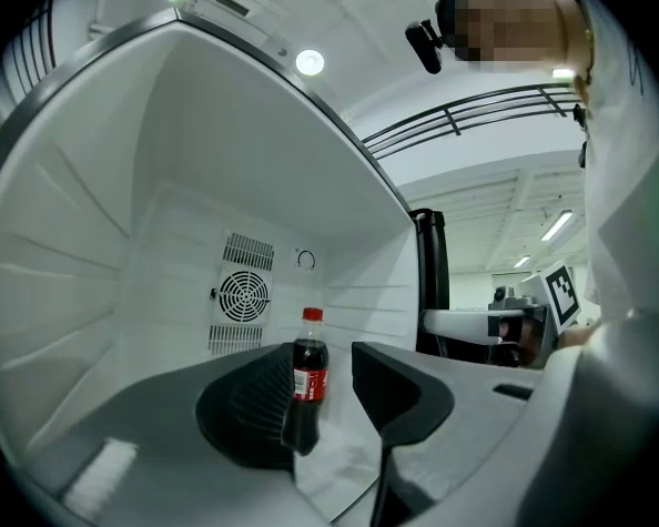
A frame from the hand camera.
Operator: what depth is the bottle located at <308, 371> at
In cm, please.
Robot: approx. 21.0 centimeters
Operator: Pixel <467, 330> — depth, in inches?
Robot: approx. 4.8 inches
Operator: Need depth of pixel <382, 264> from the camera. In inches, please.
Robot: approx. 11.9 inches
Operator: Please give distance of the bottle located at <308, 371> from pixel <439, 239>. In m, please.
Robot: approx. 0.299 meters
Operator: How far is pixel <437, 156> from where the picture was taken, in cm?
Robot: approx. 155.6 centimeters
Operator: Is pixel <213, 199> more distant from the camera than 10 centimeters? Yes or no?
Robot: yes
